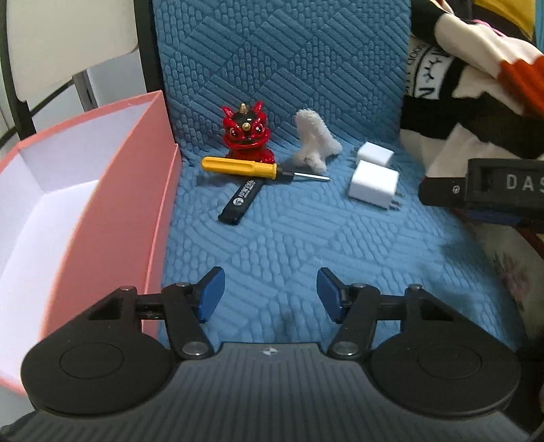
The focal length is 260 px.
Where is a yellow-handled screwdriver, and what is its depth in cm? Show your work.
Pixel: (216, 165)
Edges: (201, 162), (329, 179)
Size in the image = sqrt((329 - 201)^2 + (179 - 162)^2) = 129 px
Physical size: about 16.2 cm
Depth = focal length * physical size / size in the image = 260 * 16.2 / 129 = 32.7 cm
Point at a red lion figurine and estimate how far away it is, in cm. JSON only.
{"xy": [246, 137], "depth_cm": 29.3}
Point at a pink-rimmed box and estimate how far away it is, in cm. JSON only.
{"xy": [102, 227], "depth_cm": 13.7}
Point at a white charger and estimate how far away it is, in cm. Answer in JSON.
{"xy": [374, 183], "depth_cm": 27.4}
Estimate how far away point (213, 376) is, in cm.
5.0
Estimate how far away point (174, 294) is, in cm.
9.1
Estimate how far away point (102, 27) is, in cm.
22.2
